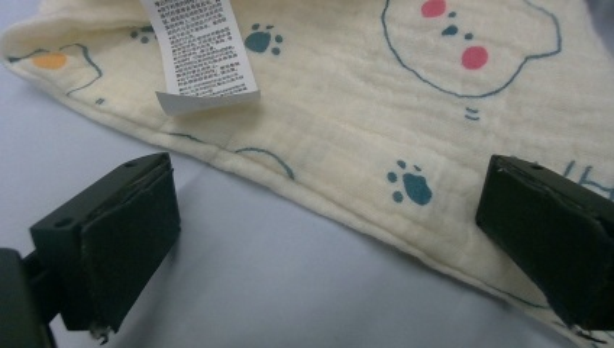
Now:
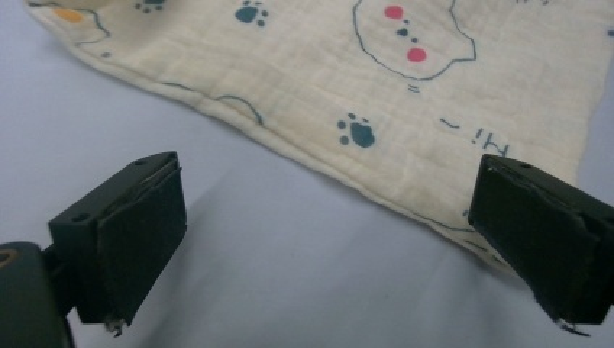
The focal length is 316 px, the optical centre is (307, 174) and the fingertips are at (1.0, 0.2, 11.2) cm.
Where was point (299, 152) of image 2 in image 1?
[341, 212]
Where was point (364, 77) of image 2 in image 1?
[407, 106]
